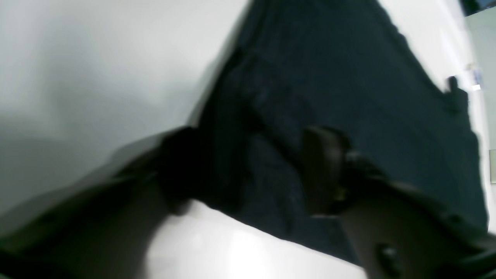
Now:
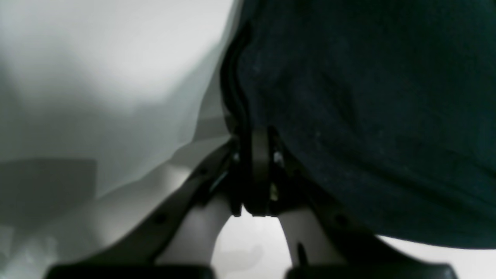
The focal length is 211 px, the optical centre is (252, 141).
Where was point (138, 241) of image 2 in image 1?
on the gripper
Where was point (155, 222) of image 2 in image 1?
on the gripper
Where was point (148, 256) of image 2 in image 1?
on the gripper
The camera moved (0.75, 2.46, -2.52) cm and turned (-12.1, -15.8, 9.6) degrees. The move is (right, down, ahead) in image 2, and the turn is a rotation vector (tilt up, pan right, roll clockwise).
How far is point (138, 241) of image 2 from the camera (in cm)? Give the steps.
In image 1: it moves with the camera, so can't triangulate
Depth ≈ 5.4 cm
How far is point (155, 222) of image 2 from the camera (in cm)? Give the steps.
In image 1: it moves with the camera, so can't triangulate
Depth ≈ 6.1 cm
